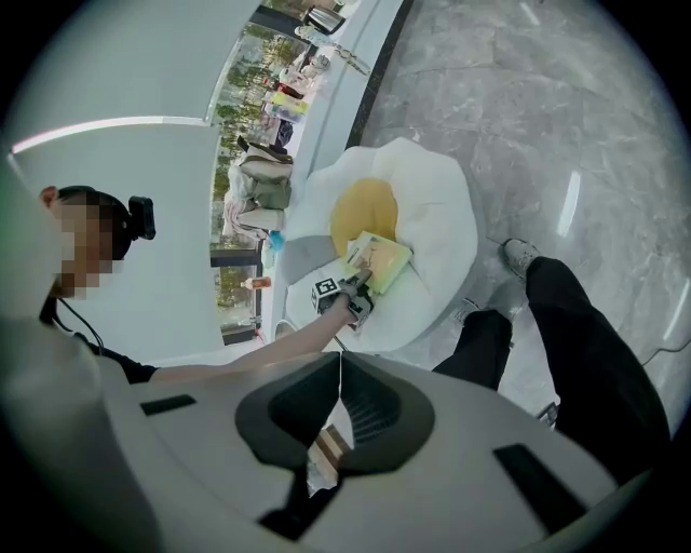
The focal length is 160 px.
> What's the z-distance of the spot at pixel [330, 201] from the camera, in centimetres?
74.1 cm
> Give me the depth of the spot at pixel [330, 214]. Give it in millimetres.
778 mm
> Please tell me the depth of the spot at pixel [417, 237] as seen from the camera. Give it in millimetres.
429 mm
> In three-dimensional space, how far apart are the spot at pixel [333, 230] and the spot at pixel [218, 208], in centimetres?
102.4 cm
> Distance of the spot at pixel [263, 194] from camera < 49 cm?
nope
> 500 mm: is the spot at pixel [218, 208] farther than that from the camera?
yep
